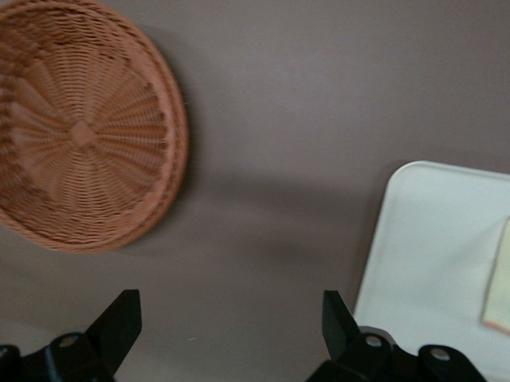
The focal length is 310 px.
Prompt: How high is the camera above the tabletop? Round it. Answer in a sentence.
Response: It's 15 in up.

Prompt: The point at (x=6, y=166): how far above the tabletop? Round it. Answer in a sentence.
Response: Its height is 1 in.

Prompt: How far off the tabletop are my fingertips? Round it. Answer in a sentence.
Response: The drop is 9 in.

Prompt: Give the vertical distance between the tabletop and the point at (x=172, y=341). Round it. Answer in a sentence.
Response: Its height is 0 in.

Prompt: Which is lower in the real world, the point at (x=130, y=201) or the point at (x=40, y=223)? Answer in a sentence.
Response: It's the point at (x=130, y=201).

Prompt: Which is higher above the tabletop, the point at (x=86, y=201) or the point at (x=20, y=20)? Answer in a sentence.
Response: The point at (x=20, y=20) is higher.

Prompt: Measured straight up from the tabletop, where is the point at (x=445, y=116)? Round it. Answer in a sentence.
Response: Its height is 0 in.

